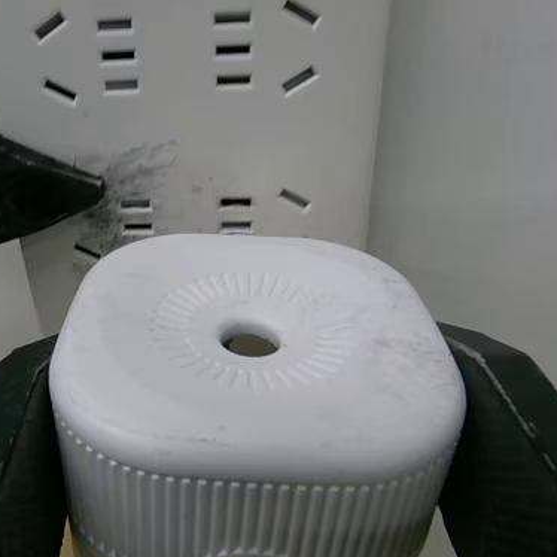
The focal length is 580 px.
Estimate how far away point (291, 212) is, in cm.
15.0
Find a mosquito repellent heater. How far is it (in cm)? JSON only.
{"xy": [255, 404], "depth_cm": 6.9}
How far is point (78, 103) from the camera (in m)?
0.14
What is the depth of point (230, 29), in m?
0.13
